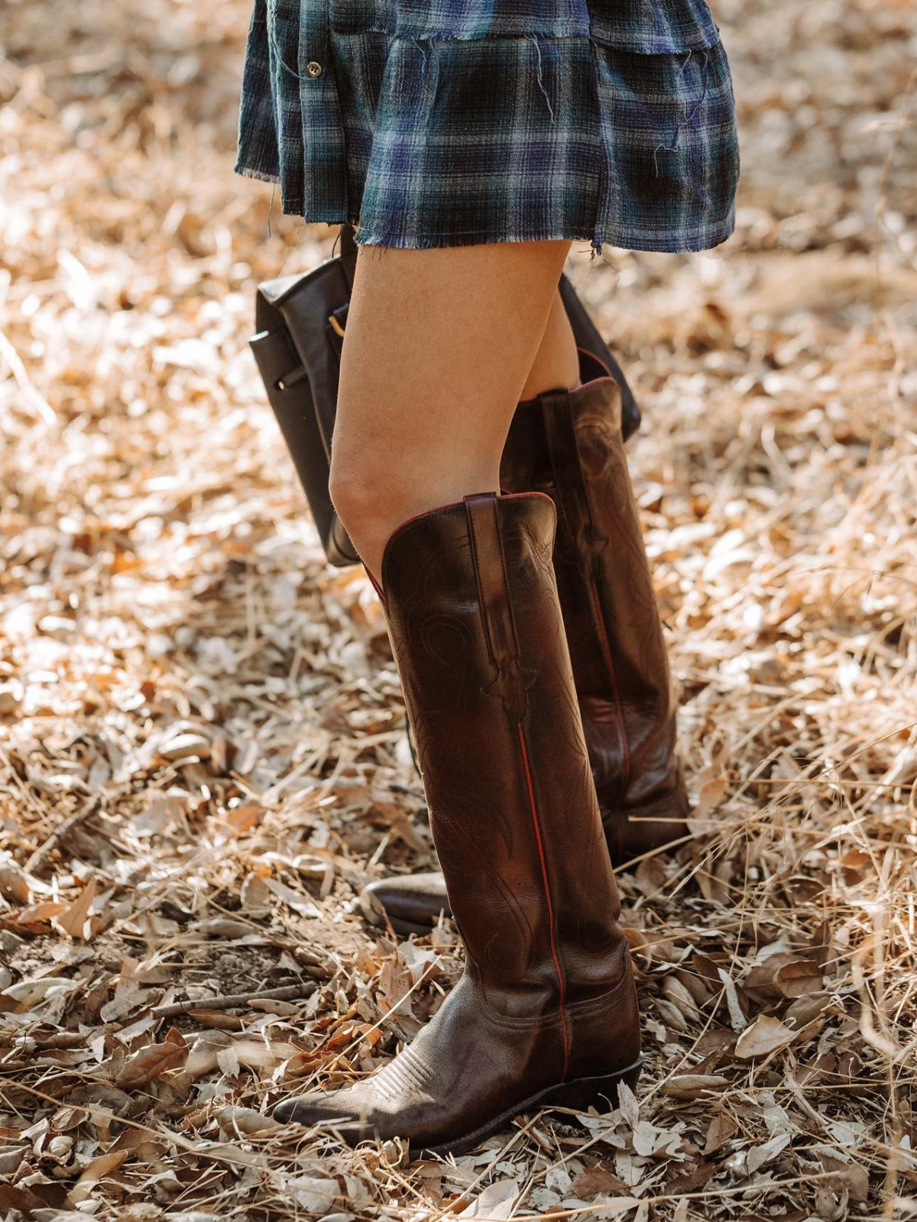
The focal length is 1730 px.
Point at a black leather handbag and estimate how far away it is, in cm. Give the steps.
Location: (315, 372)
Endpoints: (264, 379), (605, 346)
Size in the image = sqrt((605 - 264)**2 + (379 - 346)**2) = 343 px
Real size ~ 27.8 cm
Distance = focal length * real size / size in the image = 1730 * 27.8 / 343 = 140.2 cm
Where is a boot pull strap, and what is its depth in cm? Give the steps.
Location: (497, 605)
Endpoints: (477, 493), (516, 720)
Size in the image = sqrt((516 - 477)**2 + (720 - 493)**2) = 230 px
Real size ~ 15.8 cm
Distance = focal length * real size / size in the image = 1730 * 15.8 / 230 = 118.8 cm
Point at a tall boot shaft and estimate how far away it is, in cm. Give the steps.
Location: (497, 840)
Endpoints: (492, 493), (507, 1118)
Size in the image = sqrt((507 - 492)**2 + (1118 - 493)**2) = 625 px
Real size ~ 44.5 cm
Distance = focal length * real size / size in the image = 1730 * 44.5 / 625 = 123.2 cm
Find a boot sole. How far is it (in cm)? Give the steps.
Location: (543, 1100)
Endpoints: (411, 1156), (641, 1066)
Size in the image = sqrt((641 - 411)**2 + (1156 - 1066)**2) = 247 px
Real size ~ 18.3 cm
Distance = focal length * real size / size in the image = 1730 * 18.3 / 247 = 128.2 cm
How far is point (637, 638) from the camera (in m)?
1.49
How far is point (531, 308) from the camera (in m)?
1.13
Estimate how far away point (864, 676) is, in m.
1.75
